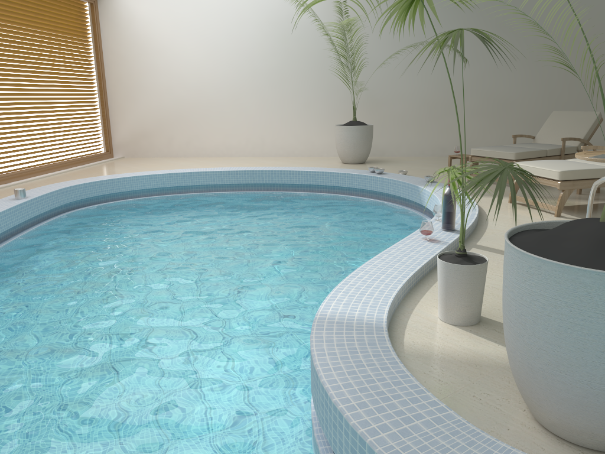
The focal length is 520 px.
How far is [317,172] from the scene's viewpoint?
7.60 meters

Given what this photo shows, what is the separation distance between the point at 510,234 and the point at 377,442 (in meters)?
0.86

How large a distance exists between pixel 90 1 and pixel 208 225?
6267 mm

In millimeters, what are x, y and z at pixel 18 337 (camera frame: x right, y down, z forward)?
(-1714, 669, 3164)

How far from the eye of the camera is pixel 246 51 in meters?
9.74

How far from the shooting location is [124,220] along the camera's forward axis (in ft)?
20.4

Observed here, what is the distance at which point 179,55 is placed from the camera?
9916 millimetres

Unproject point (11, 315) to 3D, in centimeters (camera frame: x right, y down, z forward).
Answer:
(-194, 59, 349)

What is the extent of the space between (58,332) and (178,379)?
3.43 feet

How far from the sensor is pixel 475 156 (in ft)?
22.6

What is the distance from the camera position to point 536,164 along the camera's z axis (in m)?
5.17

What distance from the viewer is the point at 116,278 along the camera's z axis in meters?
4.18

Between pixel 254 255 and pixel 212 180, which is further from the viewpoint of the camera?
pixel 212 180

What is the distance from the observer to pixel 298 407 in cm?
241

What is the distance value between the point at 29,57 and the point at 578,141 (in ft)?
27.0

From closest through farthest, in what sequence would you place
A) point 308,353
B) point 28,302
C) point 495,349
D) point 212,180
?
point 495,349 → point 308,353 → point 28,302 → point 212,180

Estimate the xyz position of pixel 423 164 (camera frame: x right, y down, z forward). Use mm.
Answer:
(2011, -1033, 8679)

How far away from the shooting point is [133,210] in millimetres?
6731

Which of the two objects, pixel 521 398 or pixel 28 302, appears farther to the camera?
pixel 28 302

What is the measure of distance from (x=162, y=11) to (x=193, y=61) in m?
1.04

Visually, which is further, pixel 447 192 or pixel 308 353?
pixel 447 192

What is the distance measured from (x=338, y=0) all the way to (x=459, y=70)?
98.2 inches

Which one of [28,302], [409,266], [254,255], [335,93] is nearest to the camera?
[409,266]
